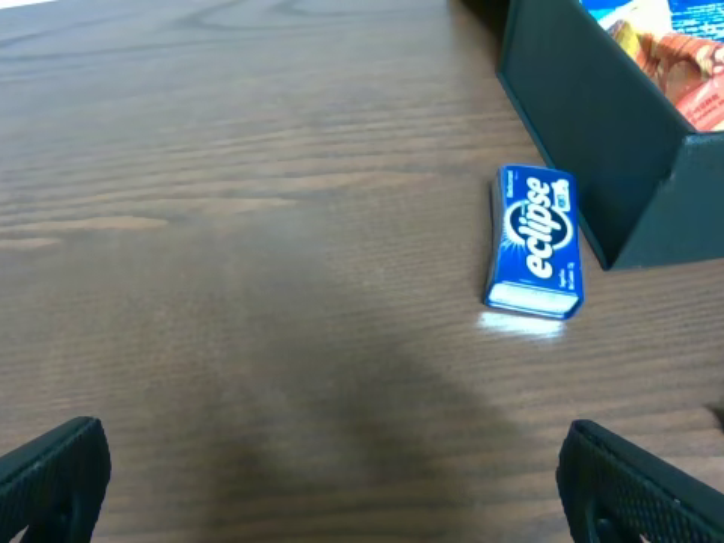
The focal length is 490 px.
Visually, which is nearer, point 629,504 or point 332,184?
point 629,504

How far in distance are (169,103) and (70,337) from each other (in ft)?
0.643

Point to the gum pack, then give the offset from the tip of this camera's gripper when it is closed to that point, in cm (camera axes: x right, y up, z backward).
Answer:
[536,240], offset (8.6, 4.8, -13.3)

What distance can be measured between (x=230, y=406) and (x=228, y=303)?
53 millimetres

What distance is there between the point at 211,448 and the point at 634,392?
0.174 metres

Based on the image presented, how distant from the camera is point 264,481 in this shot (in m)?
0.186

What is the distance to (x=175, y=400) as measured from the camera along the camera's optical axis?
207mm

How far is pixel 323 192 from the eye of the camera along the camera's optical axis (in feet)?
0.934

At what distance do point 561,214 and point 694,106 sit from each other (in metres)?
0.065

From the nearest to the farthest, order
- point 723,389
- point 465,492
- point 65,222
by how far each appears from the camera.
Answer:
point 465,492
point 723,389
point 65,222

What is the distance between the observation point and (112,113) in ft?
1.122

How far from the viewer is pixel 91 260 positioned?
10.12 inches

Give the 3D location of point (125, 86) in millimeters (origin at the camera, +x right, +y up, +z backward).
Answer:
(-181, 142, -363)

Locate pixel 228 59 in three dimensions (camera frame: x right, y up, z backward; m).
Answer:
(-0.107, 0.168, -0.382)

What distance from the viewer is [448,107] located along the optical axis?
33.3 cm

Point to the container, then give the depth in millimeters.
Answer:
[628,166], 221 millimeters

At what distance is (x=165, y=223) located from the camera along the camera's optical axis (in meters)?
0.272

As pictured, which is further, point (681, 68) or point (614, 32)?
point (614, 32)

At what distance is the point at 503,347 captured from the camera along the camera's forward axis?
8.71 inches
